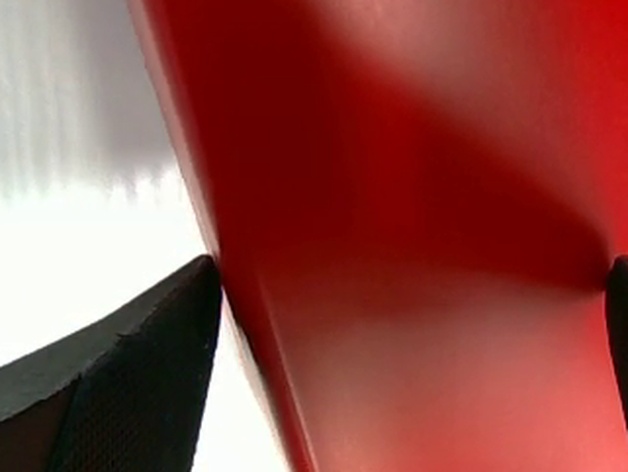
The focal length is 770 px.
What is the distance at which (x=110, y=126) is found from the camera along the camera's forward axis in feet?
0.55

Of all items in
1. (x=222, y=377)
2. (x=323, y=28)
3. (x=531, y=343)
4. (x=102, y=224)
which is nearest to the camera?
(x=323, y=28)

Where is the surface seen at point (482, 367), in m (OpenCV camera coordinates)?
(0.031, 0.024, 0.139)

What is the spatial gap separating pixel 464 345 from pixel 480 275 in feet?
0.04

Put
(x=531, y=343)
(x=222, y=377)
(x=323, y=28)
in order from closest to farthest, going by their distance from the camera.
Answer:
(x=323, y=28)
(x=531, y=343)
(x=222, y=377)

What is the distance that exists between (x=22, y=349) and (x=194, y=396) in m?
0.07

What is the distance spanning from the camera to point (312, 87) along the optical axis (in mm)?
108

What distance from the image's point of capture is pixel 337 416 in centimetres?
13.4

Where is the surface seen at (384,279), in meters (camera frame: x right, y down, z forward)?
(0.012, 0.007, 0.125)

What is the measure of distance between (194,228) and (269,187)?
0.07 metres

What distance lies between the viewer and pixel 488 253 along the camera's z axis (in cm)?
12.8

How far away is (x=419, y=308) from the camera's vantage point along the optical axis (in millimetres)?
129

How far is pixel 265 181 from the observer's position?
11.3 cm

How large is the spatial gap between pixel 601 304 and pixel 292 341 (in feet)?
0.20

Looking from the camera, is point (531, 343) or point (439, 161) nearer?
point (439, 161)

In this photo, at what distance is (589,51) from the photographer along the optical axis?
0.12 m

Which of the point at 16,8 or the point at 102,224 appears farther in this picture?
the point at 102,224

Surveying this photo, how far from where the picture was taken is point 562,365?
0.14 m

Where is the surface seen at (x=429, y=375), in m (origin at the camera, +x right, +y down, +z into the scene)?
(0.021, 0.024, 0.136)

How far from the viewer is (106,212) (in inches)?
6.90

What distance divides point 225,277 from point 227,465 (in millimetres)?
115

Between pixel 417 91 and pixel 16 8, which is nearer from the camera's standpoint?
pixel 417 91

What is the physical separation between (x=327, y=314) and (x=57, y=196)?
0.246 ft
